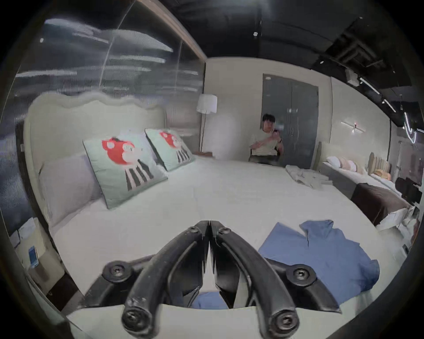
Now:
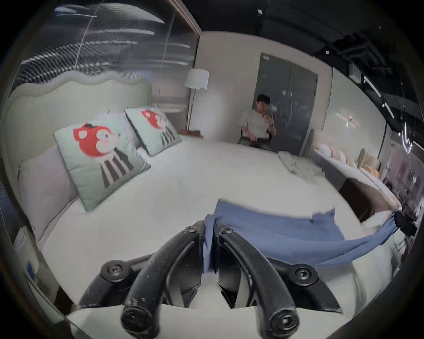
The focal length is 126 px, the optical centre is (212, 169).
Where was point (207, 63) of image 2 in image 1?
[214, 88]
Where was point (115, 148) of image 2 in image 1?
[138, 160]
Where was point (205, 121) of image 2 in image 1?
[216, 144]
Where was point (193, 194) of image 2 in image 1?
[206, 199]
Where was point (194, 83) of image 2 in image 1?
[205, 108]
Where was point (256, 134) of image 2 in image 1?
[264, 151]
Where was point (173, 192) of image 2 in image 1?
[188, 197]
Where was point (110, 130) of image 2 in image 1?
[134, 145]
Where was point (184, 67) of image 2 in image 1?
[194, 93]
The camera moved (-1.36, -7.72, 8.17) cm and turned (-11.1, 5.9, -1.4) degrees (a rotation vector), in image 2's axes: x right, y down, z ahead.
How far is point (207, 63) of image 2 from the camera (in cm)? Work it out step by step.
Same point in image 1: (214, 88)
Lens distortion: too large to triangulate
Depth ≈ 208.1 cm
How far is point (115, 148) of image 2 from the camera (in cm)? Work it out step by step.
Same point in image 1: (138, 160)
Lens distortion: too large to triangulate
Depth ≈ 47.0 cm
